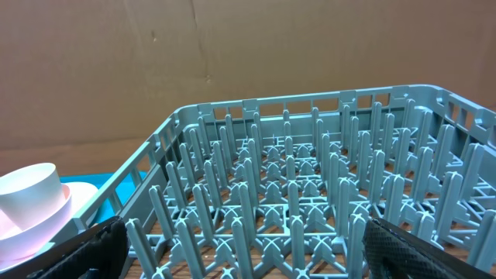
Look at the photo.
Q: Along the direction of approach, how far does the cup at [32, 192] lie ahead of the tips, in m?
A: I'd say 0.173 m.
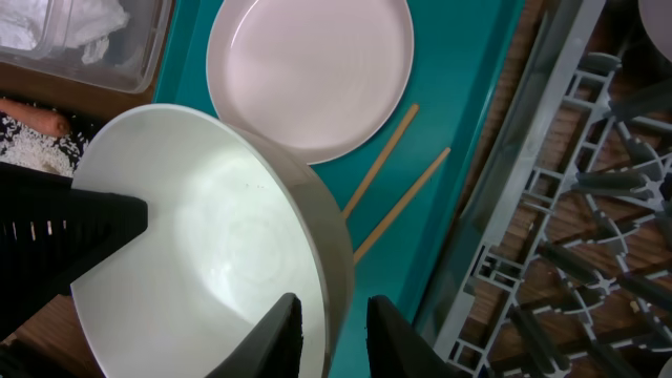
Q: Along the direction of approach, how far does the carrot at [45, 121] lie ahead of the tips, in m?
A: I'd say 0.297 m.
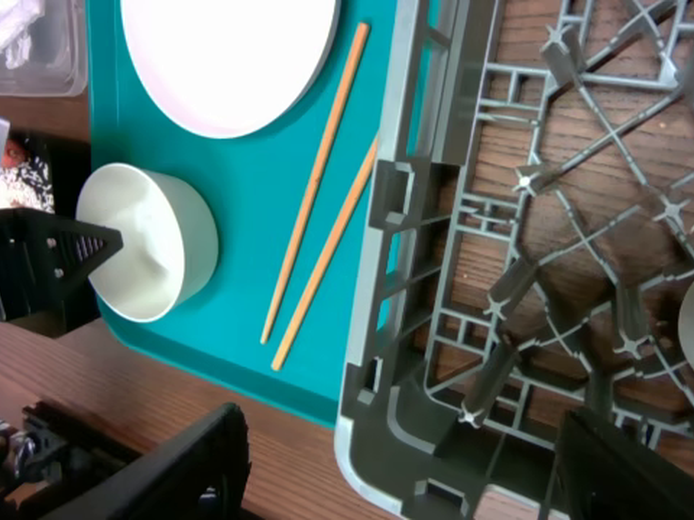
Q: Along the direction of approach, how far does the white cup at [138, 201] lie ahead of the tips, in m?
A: I'd say 0.290 m.
